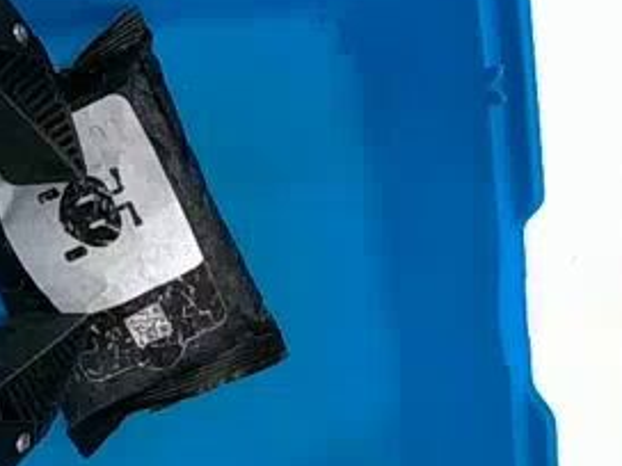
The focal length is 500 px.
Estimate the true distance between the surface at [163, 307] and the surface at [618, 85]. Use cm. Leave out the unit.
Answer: 29.4
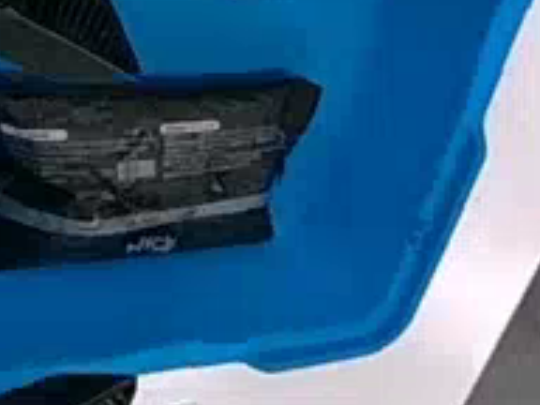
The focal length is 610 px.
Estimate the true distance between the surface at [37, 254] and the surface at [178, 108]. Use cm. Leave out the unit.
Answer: 8.1
